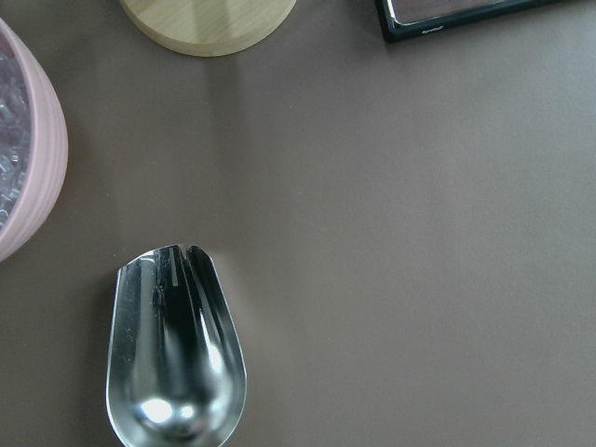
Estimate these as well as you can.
Between pixel (x=229, y=184) and pixel (x=10, y=169), the one more in the foreground is pixel (x=10, y=169).
The distance separating pixel (x=76, y=192) and pixel (x=47, y=318) is roughly 0.103 metres.
From the lens, pixel (x=318, y=278) is about 0.332 metres away.
Pixel (x=47, y=318) appears at a camera distance of 0.338 metres.
The camera is separated from pixel (x=76, y=192) by 0.339 metres.
